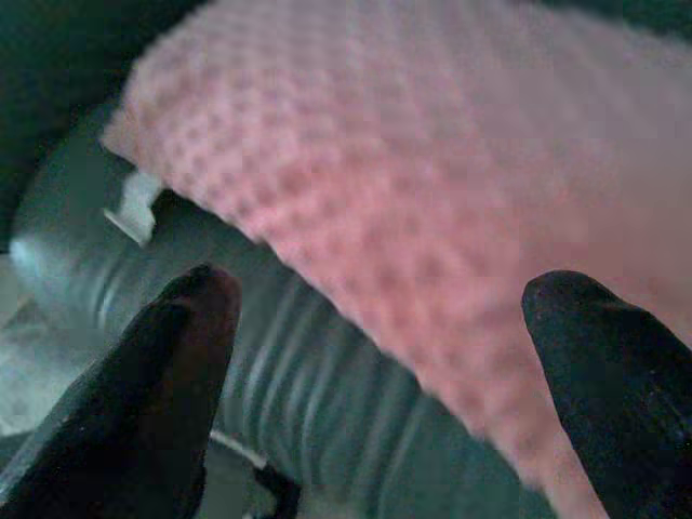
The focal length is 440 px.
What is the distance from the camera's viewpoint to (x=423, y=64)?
211 millimetres

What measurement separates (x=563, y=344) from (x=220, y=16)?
290 millimetres

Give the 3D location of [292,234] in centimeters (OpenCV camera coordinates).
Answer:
(-2.6, -1.0, 21.1)

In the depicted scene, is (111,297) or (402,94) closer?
(402,94)

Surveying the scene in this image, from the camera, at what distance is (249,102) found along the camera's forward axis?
229mm

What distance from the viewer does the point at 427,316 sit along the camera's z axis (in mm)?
171

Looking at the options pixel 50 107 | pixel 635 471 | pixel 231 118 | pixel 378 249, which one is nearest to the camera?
pixel 635 471

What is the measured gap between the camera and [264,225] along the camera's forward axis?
222 mm

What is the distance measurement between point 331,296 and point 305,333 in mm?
53

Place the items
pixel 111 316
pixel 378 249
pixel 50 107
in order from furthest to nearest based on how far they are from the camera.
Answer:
pixel 50 107 → pixel 111 316 → pixel 378 249

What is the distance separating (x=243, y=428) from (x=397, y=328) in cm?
14.1

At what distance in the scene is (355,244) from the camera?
18.9 cm

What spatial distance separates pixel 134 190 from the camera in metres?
0.309

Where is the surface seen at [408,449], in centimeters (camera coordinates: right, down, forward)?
(3.1, 9.9, 21.9)

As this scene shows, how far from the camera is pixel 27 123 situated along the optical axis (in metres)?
0.380

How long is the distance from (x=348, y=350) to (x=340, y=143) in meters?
0.113

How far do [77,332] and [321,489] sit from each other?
226 mm

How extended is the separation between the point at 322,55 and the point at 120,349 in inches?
8.02

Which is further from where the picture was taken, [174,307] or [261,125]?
[261,125]

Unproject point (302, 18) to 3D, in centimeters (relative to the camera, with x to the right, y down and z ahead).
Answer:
(-2.6, -13.8, 25.1)

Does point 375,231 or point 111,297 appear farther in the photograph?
point 111,297

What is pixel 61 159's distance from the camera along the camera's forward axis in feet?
1.222

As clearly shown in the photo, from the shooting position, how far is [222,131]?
0.235 meters
